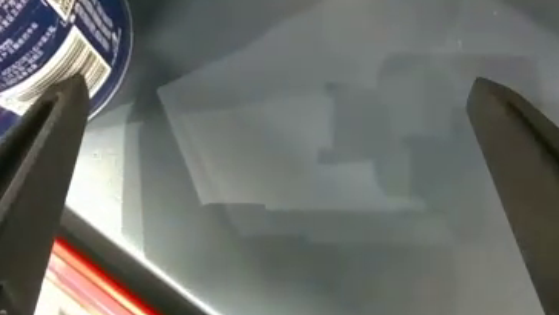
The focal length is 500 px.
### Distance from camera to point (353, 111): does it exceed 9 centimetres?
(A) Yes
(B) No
(A)

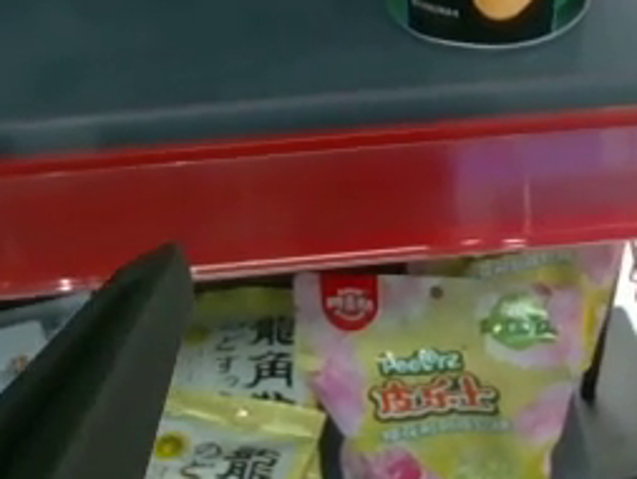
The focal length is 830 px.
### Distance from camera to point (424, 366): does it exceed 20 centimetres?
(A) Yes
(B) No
(A)

